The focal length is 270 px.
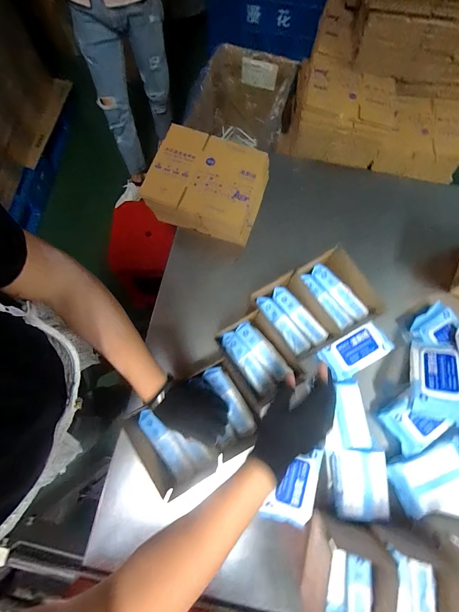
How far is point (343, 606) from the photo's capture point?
467mm

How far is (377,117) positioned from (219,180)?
1.693 feet

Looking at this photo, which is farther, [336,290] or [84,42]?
[84,42]

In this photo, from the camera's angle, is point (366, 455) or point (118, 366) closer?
point (118, 366)

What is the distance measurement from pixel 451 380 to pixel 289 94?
1.050 meters

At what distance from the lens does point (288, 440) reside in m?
0.361

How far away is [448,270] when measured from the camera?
74.9cm

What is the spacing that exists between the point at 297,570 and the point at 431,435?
0.409 m

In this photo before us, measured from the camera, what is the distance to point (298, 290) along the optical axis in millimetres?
575

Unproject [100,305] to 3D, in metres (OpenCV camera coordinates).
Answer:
(-0.187, -0.001, 0.396)

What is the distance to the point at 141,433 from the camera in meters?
0.543

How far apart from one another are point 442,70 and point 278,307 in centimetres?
86.1

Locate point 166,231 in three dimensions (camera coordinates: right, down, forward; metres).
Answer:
(-0.239, -0.285, 1.039)

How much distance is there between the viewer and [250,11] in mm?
1531

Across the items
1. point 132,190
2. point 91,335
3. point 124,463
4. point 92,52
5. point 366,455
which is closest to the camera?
point 91,335

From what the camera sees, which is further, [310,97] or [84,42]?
[84,42]

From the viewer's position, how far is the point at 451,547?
47.9 centimetres

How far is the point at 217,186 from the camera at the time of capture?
648 millimetres

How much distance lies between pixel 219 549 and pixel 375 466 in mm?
426

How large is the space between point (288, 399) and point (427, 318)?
1.649ft

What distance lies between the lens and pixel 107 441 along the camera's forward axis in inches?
40.36

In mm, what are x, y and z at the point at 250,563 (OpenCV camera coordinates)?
(45, 547, 578)

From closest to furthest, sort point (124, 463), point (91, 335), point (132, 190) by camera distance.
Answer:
point (91, 335)
point (124, 463)
point (132, 190)
